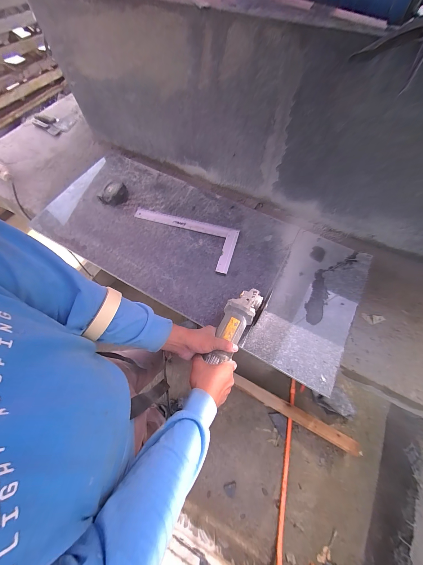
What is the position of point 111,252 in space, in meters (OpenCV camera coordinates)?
(-0.314, -0.095, 0.684)

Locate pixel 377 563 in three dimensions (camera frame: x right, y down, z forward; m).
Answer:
(0.674, 1.140, 0.890)

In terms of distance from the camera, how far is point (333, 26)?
42.4cm

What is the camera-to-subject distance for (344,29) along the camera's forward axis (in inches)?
16.52

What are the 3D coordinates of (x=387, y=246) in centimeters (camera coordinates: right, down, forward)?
(57.4, -11.7, 71.4)

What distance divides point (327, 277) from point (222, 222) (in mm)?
369

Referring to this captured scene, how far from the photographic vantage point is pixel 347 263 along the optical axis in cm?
66.3

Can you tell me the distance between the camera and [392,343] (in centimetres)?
60.2

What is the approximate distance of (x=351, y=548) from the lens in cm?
94.7

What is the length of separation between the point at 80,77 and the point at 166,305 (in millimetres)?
834

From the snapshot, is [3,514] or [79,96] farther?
[79,96]

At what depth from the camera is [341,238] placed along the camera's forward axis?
0.76 metres

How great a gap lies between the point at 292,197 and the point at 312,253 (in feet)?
0.68

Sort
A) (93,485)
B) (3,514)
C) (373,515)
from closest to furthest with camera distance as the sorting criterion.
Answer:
1. (3,514)
2. (93,485)
3. (373,515)

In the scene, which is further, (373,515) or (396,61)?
(373,515)

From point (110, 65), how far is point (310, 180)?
27.57 inches

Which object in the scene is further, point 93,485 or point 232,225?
point 232,225

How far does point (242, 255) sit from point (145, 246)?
0.30 m

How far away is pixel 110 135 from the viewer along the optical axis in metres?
0.86

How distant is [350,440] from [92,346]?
4.206 ft

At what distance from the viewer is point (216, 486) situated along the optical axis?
102.4 centimetres

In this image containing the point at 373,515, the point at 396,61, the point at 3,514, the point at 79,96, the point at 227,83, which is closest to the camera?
the point at 3,514

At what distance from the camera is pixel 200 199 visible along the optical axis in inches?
29.99
